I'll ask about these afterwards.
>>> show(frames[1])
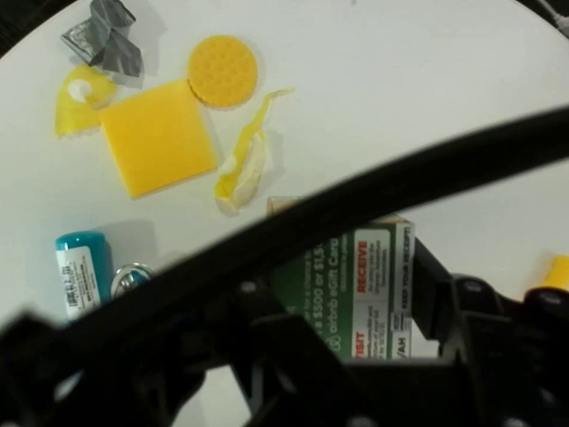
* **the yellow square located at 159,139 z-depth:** 290 millimetres
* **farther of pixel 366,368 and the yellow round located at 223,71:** the yellow round located at 223,71
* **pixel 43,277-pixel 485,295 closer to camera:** pixel 485,295
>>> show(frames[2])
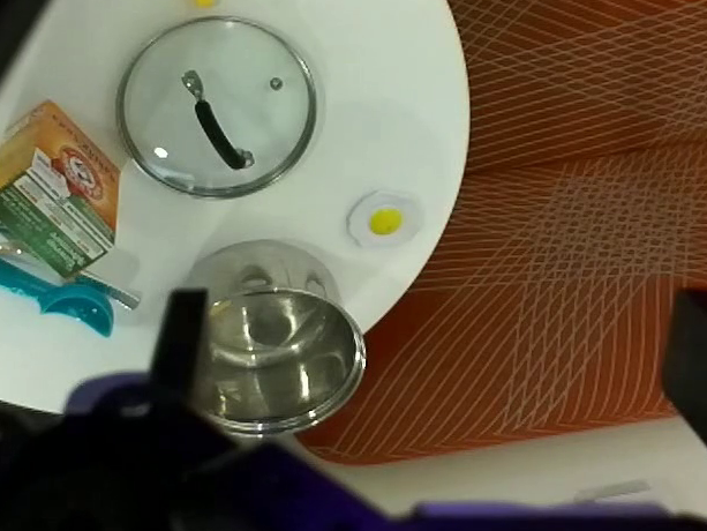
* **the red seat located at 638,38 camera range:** 1050 millimetres
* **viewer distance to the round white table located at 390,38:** 703 millimetres
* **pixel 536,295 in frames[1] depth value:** 125 millimetres
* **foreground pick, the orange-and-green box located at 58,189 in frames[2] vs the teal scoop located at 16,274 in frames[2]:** the orange-and-green box
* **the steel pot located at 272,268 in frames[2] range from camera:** 757 millimetres
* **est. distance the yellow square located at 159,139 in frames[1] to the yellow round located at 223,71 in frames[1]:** 63 millimetres
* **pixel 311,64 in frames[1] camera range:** 304 millimetres
